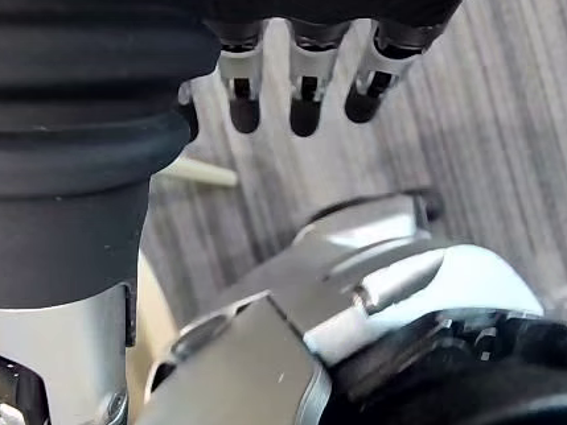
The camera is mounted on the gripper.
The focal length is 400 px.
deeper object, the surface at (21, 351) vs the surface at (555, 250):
The surface at (555, 250).
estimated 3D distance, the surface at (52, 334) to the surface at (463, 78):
62.9 cm.
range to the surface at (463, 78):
58.2 cm.
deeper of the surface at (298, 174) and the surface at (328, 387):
The surface at (298, 174).
